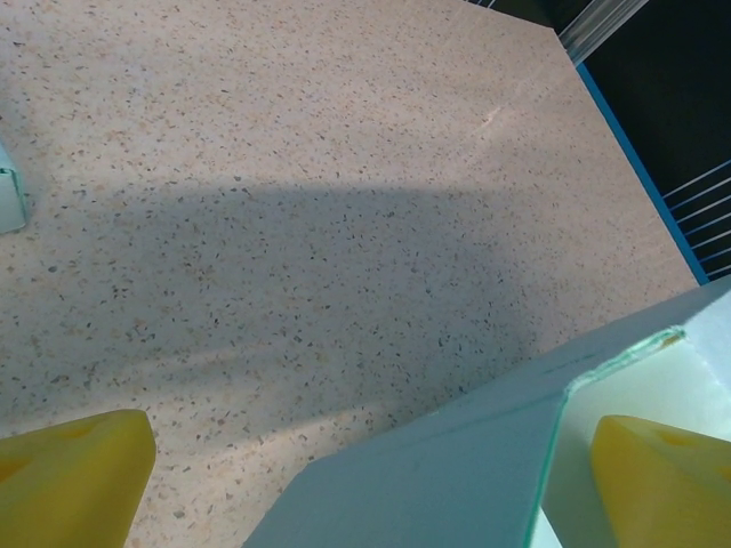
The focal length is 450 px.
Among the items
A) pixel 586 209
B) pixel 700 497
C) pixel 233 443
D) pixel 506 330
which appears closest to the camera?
pixel 700 497

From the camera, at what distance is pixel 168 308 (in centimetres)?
22.1

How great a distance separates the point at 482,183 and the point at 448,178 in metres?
0.039

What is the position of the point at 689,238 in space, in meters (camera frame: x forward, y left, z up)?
(0.551, -0.405, 0.044)

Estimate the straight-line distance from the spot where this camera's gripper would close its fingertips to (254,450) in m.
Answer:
0.141

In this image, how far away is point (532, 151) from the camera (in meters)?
0.450

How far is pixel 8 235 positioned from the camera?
0.201 metres

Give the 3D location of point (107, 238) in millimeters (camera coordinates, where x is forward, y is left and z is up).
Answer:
(221, 129, 18)

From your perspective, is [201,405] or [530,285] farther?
[530,285]

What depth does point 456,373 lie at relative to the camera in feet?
0.943

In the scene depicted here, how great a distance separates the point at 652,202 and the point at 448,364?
1.342ft

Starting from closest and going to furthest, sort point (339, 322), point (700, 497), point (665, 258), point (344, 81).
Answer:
1. point (700, 497)
2. point (339, 322)
3. point (344, 81)
4. point (665, 258)

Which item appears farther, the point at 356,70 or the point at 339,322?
the point at 356,70

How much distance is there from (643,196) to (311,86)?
0.422 meters

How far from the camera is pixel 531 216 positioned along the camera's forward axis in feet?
1.316

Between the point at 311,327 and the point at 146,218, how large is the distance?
0.347ft

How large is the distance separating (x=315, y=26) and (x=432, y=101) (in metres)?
0.119

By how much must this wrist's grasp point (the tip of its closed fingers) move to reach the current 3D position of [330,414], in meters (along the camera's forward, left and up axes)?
(0.144, 0.020, -0.041)

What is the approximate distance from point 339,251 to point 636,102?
53.0 cm

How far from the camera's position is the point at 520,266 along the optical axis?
0.364m

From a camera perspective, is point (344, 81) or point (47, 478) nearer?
point (47, 478)

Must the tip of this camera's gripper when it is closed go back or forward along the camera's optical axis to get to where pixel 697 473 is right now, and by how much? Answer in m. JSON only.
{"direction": "back", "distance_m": 0.027}

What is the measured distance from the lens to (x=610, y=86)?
61.3 cm

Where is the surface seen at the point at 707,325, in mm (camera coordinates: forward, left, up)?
(103, -80, -12)

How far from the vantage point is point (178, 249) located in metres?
0.236

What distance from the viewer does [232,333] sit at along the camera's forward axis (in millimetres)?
231

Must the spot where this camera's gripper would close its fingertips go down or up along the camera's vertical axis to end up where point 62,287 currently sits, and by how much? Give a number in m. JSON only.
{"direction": "up", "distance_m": 0.028}
